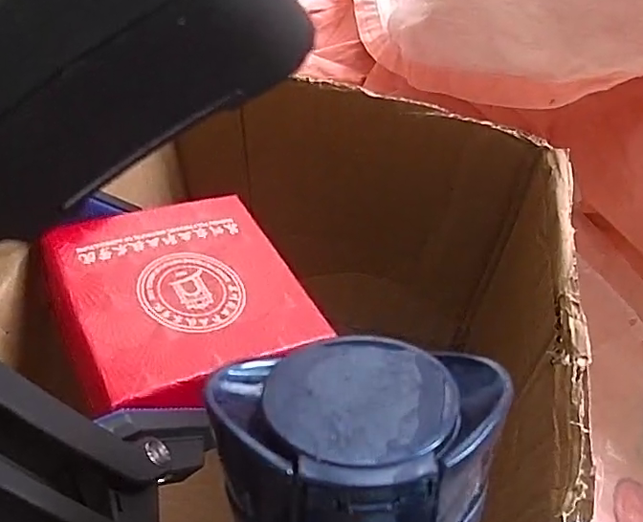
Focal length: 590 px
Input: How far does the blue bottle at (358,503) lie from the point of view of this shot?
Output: 6.9 cm
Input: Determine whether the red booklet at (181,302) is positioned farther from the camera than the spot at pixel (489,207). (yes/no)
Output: no
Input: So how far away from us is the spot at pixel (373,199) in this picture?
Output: 25.9 cm
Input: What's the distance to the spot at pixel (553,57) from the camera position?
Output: 28.6 cm
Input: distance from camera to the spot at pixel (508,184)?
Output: 22.6 cm
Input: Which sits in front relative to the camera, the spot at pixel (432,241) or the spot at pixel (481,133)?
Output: the spot at pixel (481,133)
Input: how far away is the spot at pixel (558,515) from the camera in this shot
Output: 13.4 cm
